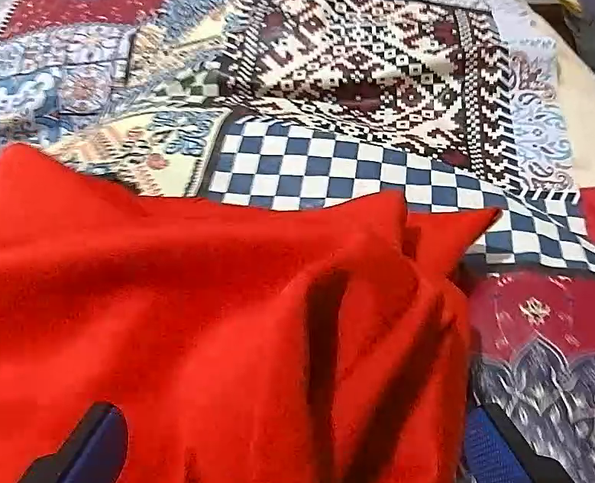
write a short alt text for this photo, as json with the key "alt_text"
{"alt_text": "a crumpled red cloth lying on a patchwork-patterned fabric, with gripper tips at the bottom corners"}

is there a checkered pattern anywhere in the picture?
yes, there is

What distance separates the red garment at (192, 317) from point (192, 30)? Tell me briefly.
Best guess: 0.367m.

Distance between point (218, 152) and point (489, 35) please
Tell me briefly.
Just about 0.256m.

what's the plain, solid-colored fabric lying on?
a patterned patchwork-style fabric

Estimate how far from the lens point (298, 333) is. Tell me briefly.
Depth: 0.126m.

The red garment at (192, 317) further away than point (38, 164)?
No.

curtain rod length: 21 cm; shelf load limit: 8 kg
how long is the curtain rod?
21 cm

